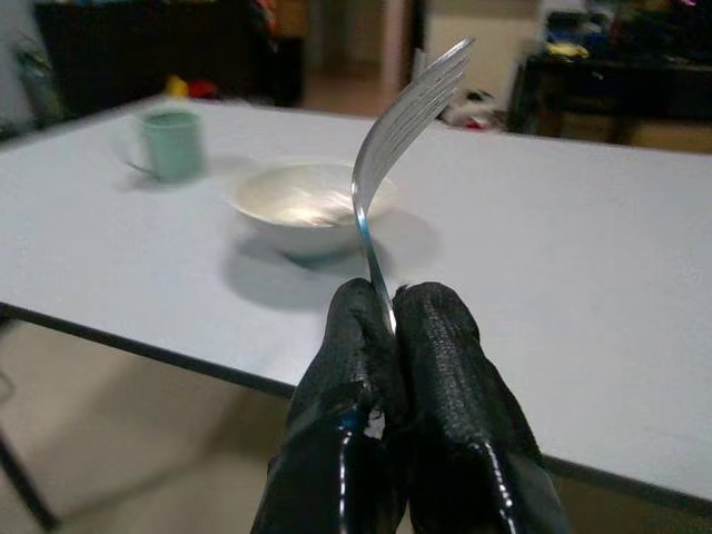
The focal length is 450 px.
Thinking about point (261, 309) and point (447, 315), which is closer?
point (447, 315)

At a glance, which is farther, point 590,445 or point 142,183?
point 142,183

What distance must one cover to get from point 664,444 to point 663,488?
3.2 centimetres

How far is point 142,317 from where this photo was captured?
13.81 inches

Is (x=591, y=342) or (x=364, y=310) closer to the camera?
(x=364, y=310)

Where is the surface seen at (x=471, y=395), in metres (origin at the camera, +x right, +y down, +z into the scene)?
(0.016, 0.018, 0.063)

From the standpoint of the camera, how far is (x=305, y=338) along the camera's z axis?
1.087ft

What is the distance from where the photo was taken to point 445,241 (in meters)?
0.456

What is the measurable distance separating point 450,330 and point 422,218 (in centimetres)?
43.1

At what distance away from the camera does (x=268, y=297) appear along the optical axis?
372 mm

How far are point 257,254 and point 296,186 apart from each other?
0.079 metres

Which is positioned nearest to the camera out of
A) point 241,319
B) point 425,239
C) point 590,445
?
point 590,445

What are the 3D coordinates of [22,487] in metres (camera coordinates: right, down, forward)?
(-0.551, 0.371, 0.761)

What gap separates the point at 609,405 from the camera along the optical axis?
0.287 m

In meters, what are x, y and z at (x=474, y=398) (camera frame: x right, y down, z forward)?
(0.016, 0.019, 0.062)

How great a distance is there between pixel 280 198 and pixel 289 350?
174 mm

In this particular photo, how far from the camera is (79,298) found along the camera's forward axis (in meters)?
0.372

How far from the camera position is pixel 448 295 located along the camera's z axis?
85 mm

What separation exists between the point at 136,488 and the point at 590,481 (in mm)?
876

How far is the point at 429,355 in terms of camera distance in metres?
0.070

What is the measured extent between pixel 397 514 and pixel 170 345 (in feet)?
0.967

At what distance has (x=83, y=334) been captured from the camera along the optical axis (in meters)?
0.345

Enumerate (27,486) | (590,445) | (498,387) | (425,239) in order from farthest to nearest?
(27,486) → (425,239) → (590,445) → (498,387)
